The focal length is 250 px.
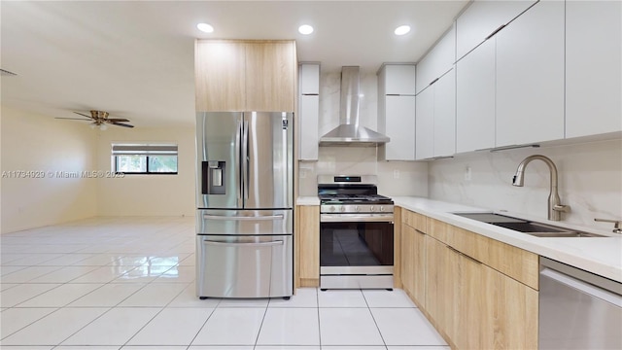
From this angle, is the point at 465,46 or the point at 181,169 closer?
the point at 465,46

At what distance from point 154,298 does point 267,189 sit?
4.97 ft

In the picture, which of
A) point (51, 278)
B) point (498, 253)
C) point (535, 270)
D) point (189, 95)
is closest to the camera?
point (535, 270)

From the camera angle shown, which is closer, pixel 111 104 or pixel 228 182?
pixel 228 182

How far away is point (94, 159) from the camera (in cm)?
665

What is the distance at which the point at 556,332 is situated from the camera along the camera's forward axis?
91 cm

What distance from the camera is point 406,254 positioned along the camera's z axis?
2283 mm

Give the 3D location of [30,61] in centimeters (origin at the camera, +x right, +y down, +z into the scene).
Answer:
(-328, -132, 287)

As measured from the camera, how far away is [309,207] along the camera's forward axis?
247 cm

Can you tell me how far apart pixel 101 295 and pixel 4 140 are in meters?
4.96

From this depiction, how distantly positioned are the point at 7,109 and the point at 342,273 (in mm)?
7084

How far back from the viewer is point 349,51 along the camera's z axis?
2.59 meters

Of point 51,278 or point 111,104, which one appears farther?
point 111,104

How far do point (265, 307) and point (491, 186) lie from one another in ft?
7.26

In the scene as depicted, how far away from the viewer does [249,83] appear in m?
2.36

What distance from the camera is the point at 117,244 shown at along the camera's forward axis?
13.7ft

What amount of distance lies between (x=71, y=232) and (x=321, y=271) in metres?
5.51

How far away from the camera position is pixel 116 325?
75.8 inches

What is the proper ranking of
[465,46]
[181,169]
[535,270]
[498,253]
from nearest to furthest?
[535,270] < [498,253] < [465,46] < [181,169]

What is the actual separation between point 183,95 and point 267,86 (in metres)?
2.53

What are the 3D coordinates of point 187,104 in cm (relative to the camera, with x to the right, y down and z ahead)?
(-234, -133, 464)

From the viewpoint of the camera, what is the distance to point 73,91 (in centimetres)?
390

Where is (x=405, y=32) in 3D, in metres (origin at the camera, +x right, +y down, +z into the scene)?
(0.87, -1.30, 2.25)
